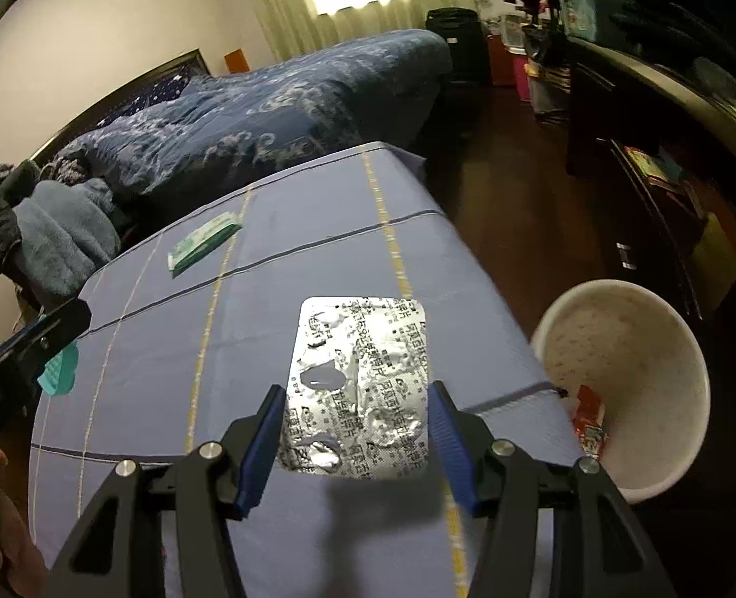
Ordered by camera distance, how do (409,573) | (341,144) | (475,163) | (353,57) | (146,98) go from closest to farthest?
(409,573) < (341,144) < (353,57) < (475,163) < (146,98)

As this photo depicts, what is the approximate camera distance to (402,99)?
86.2cm

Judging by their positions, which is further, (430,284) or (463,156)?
(463,156)

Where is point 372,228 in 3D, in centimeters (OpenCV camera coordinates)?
(0.4, -5.9, 25.4)

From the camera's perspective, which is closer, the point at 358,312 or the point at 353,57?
the point at 358,312

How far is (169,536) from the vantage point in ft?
0.394

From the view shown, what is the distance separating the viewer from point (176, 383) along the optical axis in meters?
0.197

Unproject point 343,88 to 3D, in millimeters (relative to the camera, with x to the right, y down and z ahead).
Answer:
(-44, -422, 514)

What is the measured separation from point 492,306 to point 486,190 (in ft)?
3.514

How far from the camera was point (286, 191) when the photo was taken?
340 millimetres

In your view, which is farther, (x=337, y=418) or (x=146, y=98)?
(x=146, y=98)

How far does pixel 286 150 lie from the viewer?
0.433 m

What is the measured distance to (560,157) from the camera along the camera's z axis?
3.793ft

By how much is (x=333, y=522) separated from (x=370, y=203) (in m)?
0.254

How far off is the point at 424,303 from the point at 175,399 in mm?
192

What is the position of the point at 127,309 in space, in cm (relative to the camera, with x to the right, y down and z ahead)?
(-28.3, 0.9, 28.3)

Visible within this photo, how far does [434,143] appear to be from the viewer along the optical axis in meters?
1.422

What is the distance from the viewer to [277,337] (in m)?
0.203

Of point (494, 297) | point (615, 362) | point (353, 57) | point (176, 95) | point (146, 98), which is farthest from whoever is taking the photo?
point (176, 95)

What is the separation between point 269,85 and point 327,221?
0.570 meters

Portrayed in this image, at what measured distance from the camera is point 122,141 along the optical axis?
0.550 m

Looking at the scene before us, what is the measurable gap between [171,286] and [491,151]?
1476mm

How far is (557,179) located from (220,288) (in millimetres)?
1325
